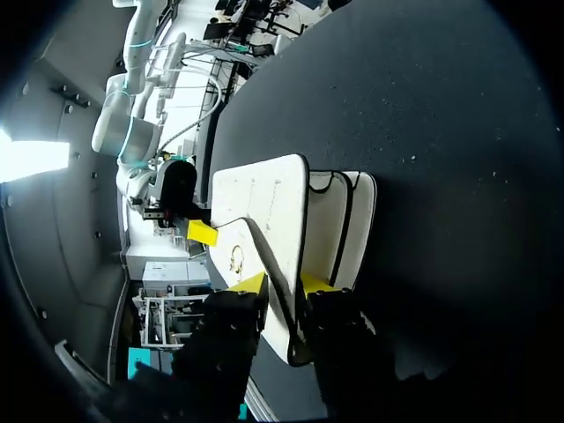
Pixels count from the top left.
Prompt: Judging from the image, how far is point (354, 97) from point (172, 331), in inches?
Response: 151.2 in or so.

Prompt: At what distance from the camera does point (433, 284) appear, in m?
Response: The depth is 0.068 m.

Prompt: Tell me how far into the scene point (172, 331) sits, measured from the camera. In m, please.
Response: About 2.406 m from the camera.

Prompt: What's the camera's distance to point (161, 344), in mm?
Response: Depth: 2055 mm.

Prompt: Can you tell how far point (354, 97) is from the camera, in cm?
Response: The depth is 11.4 cm.

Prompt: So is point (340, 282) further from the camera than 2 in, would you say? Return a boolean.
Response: True

